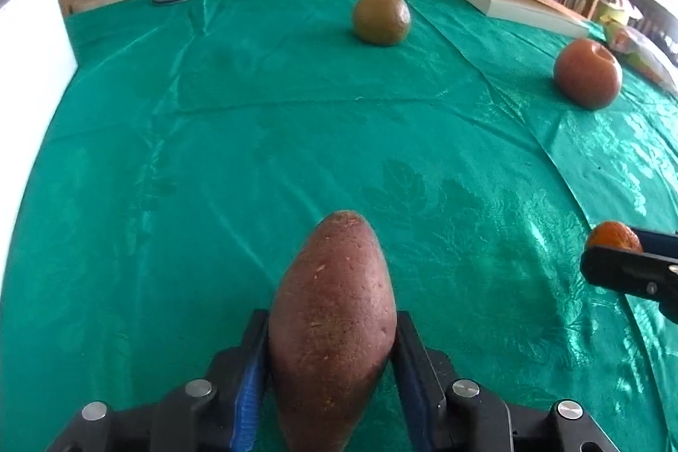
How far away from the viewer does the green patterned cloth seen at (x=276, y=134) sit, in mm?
That's 190mm.
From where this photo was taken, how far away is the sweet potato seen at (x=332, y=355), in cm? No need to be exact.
It's about 9cm away.
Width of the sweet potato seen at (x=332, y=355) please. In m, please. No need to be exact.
It's about 0.04m across.
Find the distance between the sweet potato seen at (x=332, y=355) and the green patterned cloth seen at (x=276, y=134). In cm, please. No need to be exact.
Straight line: 14cm.
